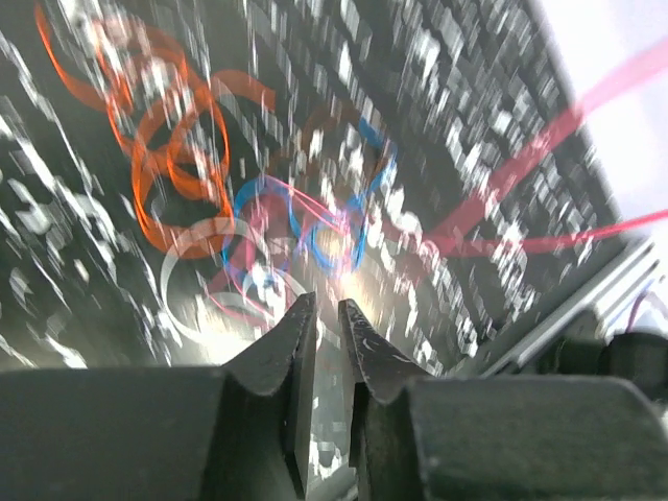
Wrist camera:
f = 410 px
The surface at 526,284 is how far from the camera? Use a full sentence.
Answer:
The estimated depth of the surface at 526,284 from the camera is 52.6 centimetres.
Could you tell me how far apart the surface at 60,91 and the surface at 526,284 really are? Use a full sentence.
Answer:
The straight-line distance between the surface at 60,91 and the surface at 526,284 is 53.4 centimetres.
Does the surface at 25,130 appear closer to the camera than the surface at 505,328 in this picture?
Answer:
Yes.
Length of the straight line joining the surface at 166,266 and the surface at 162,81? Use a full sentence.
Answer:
The straight-line distance between the surface at 166,266 and the surface at 162,81 is 15.7 centimetres.
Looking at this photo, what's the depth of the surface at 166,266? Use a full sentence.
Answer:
Seen from the camera, the surface at 166,266 lies at a depth of 32.9 centimetres.
